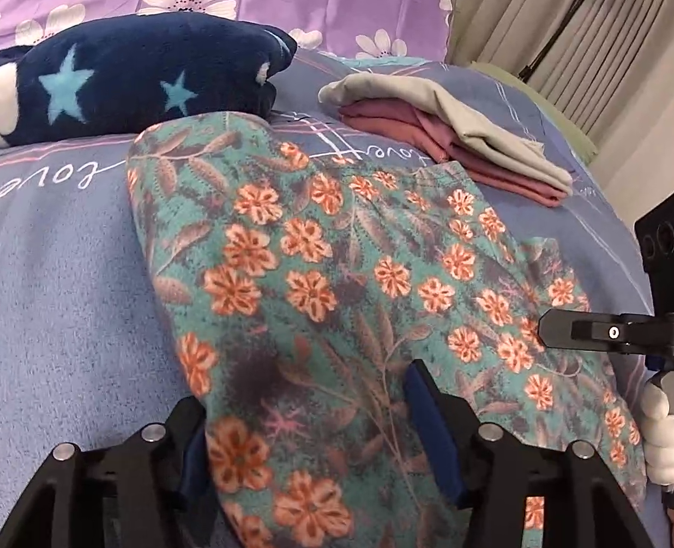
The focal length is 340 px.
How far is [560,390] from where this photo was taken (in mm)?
131

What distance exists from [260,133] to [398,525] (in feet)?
0.514

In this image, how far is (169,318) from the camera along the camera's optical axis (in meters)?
0.087

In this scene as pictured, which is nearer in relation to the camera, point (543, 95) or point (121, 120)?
point (121, 120)

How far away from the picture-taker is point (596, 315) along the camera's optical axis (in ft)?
0.429

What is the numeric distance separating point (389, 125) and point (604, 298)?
0.936 ft

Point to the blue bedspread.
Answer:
(29,299)

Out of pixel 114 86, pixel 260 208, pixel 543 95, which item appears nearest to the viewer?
pixel 260 208

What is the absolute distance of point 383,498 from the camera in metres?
0.080

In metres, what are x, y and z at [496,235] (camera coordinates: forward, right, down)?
(0.191, 0.099, -0.024)

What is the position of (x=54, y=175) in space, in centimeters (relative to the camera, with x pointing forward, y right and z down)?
(12.3, -14.7, -5.3)

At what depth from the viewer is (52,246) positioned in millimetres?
94

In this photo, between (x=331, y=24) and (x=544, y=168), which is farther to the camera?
(x=331, y=24)

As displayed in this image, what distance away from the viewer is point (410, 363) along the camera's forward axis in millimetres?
111

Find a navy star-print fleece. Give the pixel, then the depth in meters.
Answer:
(100, 86), 0.153 meters

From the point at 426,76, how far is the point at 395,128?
0.399m

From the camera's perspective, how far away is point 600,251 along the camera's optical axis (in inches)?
11.78

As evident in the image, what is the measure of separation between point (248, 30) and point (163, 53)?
5.8 centimetres

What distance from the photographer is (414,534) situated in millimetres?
77
